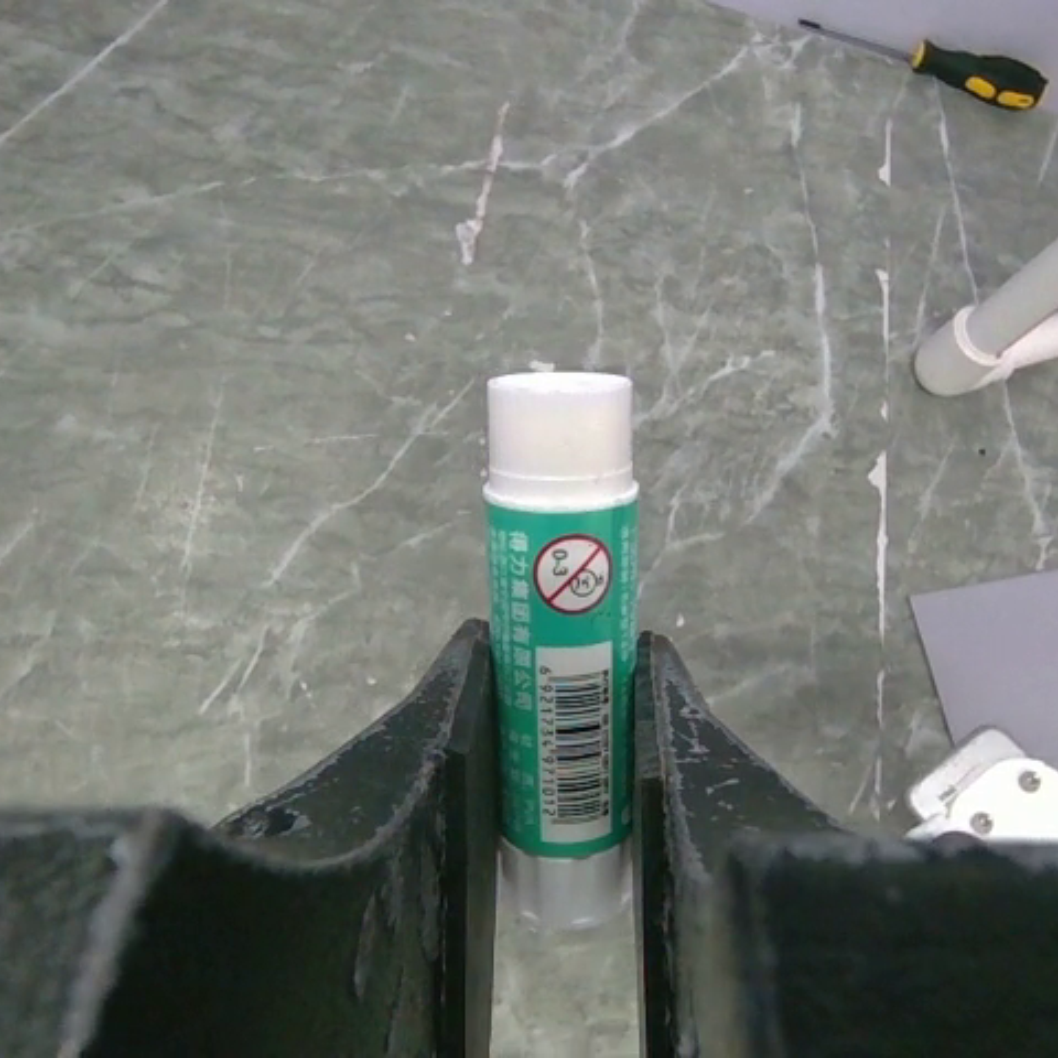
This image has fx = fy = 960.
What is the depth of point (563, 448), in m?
0.115
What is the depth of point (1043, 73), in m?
0.592
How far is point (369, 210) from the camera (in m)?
0.460
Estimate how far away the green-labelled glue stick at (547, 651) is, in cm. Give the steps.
True span ≈ 1.8 cm
Endpoints: (494, 651), (633, 651)
Span in pixels = 633 - 494 = 139 px
Depth = focal length · true span / span in pixels = 960 · 1.8 / 139 = 12.4 cm
